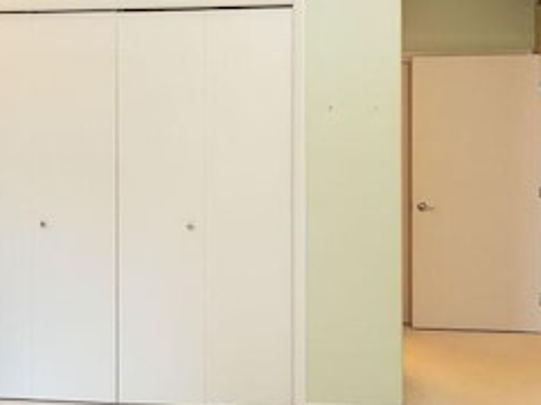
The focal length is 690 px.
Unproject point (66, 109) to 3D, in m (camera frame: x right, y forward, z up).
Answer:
(-1.04, 3.42, 0.48)

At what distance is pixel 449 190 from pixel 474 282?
705mm

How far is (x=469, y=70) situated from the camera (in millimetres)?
5277

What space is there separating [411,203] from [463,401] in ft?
6.25

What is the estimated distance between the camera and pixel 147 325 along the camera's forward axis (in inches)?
138

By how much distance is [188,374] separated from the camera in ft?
11.5

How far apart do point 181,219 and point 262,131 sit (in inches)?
23.6

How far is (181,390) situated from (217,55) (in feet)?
5.56

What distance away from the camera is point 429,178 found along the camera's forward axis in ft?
17.5

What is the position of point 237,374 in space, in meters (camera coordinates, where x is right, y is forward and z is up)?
(-0.18, 3.50, -0.86)

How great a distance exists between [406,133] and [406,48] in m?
0.64

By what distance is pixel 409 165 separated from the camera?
5358 mm

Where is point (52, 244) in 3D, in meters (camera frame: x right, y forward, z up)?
(-1.12, 3.46, -0.21)

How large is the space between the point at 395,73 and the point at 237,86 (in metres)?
0.76

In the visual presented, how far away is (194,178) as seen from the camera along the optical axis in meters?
3.45

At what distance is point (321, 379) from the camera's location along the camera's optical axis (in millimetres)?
3446

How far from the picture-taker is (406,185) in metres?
5.37

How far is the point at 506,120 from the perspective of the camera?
5.27m

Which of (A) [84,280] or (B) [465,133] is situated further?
(B) [465,133]
